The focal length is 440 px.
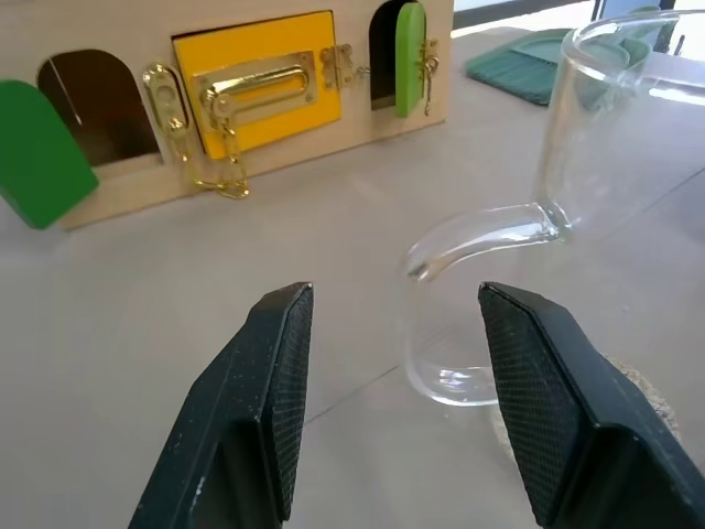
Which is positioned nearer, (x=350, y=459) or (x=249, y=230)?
(x=350, y=459)

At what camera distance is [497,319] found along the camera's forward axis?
0.094m

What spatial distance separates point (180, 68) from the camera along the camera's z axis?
0.818ft

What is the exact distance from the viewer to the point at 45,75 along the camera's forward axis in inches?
9.07

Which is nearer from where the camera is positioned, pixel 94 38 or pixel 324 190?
pixel 94 38

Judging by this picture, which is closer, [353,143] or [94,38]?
[94,38]

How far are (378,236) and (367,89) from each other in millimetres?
132

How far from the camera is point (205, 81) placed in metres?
0.254

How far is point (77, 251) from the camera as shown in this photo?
25.3cm

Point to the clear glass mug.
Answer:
[602, 132]

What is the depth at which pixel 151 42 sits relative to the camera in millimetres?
239

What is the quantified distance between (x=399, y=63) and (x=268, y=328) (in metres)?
0.270

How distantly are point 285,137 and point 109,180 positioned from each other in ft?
0.378

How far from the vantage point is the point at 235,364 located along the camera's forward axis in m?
0.067

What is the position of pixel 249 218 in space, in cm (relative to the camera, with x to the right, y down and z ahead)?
(-6.5, -3.0, 27.3)

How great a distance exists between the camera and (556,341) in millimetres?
69

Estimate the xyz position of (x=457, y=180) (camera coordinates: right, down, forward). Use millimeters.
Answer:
(70, -59, 295)

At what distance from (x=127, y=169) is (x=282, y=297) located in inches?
9.22
